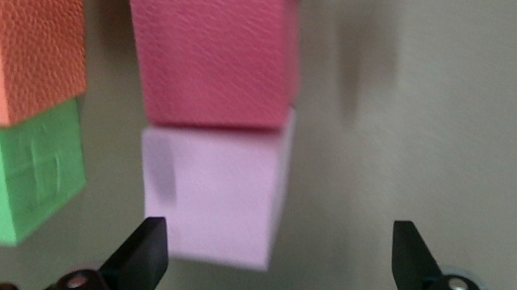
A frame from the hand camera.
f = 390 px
Q: If y counts upward from the bottom of the image, does min(y of the orange block at (35,22), y of the cube at (35,165)) equal the y of the orange block at (35,22)?
A: no
Q: In 'from the camera, the orange block at (35,22) is on the ___ of the pink block at (215,182)', which option is incorrect, left or right?
A: right
Q: Would shifting the pink block at (215,182) a little to the right in the picture bring it closer to the cube at (35,165) there?
A: no
Q: If this photo were mirrored side-to-side, on which side of centre would the cube at (35,165) be: left or right?
A: right
